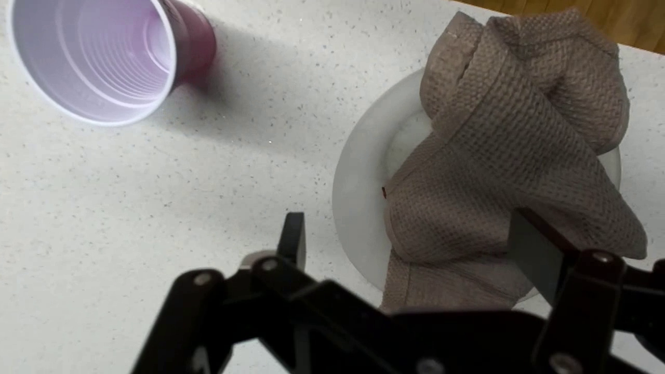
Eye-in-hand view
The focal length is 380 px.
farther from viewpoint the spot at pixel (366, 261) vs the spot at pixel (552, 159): the spot at pixel (366, 261)
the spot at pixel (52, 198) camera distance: 37.7 cm
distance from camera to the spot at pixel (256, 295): 10.7 cm
